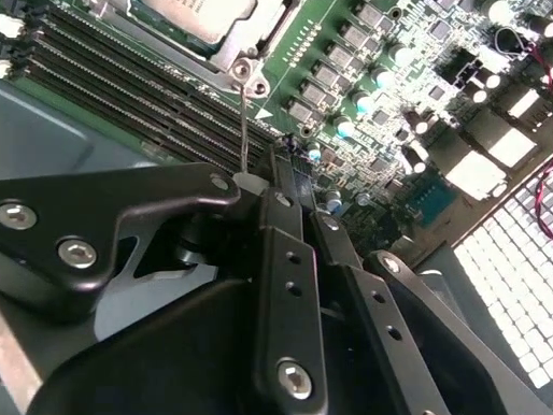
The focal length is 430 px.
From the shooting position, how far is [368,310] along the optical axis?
0.288ft

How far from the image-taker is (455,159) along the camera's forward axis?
200mm

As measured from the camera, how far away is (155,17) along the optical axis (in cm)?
18.0

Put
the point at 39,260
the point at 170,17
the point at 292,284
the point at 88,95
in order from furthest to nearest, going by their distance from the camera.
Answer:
the point at 88,95
the point at 170,17
the point at 292,284
the point at 39,260

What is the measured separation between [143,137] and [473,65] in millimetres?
159

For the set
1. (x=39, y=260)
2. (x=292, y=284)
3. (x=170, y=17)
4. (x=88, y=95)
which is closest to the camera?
(x=39, y=260)

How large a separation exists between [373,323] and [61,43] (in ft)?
0.593

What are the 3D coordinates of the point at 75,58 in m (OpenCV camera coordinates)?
(-0.093, -0.069, 0.188)

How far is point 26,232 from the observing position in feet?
0.224

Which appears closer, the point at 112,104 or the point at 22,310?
the point at 22,310

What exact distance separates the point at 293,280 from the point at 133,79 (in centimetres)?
15.0

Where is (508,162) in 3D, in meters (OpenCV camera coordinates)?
(0.104, -0.020, 0.197)

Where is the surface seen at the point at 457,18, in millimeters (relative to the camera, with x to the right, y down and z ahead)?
(80, -84, 189)

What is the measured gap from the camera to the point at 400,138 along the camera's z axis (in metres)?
0.219

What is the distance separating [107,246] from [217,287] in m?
0.024

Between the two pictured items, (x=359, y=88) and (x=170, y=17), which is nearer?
(x=170, y=17)

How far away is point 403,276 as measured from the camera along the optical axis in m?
0.117

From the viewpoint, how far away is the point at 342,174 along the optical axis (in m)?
0.231

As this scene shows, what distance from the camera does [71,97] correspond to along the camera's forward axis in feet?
0.652

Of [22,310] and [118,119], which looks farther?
[118,119]

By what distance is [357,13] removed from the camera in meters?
0.181

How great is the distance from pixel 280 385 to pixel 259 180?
8.2 cm
